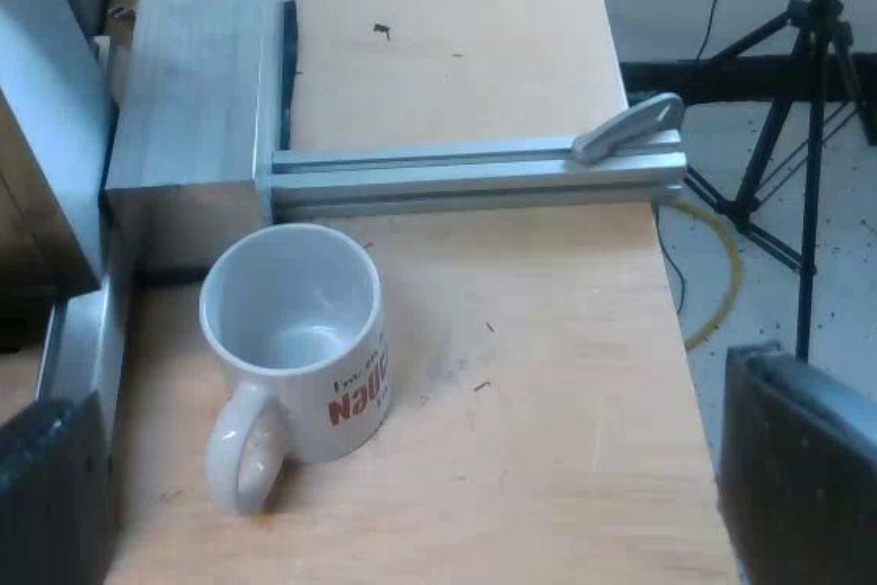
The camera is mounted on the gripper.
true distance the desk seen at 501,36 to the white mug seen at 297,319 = 27.8cm
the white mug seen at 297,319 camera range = 48.7cm
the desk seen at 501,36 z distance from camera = 66.0cm
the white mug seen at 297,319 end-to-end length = 11.5cm
